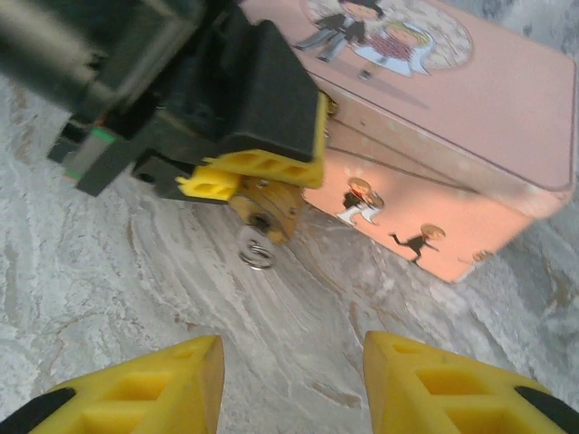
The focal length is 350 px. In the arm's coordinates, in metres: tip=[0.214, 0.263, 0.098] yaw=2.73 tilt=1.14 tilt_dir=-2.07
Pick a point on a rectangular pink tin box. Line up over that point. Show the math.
Rectangular pink tin box: pixel (453, 142)
Where the gripper would land: (262, 414)
Error right in the picture ≈ 0.075 m
Error up in the picture ≈ 0.096 m
Picture right, in the arm's axes = (cos(yaw), sin(yaw)) = (cos(2.73), sin(2.73)) = (-0.916, 0.400)
Picture up, in the arm's axes = (-sin(yaw), cos(yaw)) = (-0.400, -0.916)
Move = error right * picture right + error up * picture up = 0.075 * (-0.916, 0.400) + 0.096 * (-0.400, -0.916) = (-0.107, -0.058) m
Goal = tip + move = (0.214, 0.263) + (-0.107, -0.058) = (0.107, 0.205) m
Length of the move = sqrt((-0.107)^2 + (-0.058)^2) = 0.122 m
Already lined up (within 0.02 m)? 0.122 >= 0.02, so no
